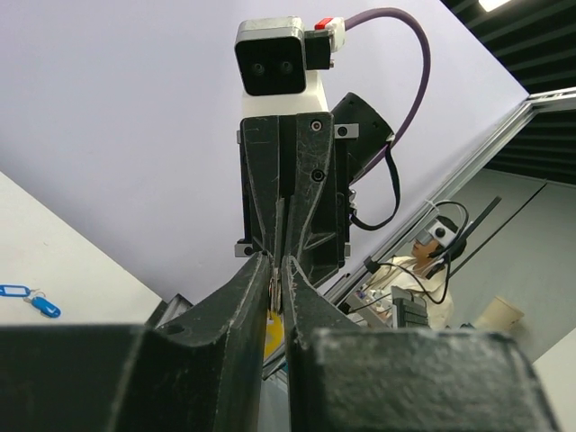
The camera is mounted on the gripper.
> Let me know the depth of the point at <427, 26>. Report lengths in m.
around 0.772m
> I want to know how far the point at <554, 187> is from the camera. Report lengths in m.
around 3.720m
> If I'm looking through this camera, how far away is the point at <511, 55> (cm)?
around 293.6cm
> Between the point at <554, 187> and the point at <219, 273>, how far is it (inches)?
around 164.2in
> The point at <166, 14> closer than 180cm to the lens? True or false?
true
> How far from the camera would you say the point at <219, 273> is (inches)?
around 35.1in
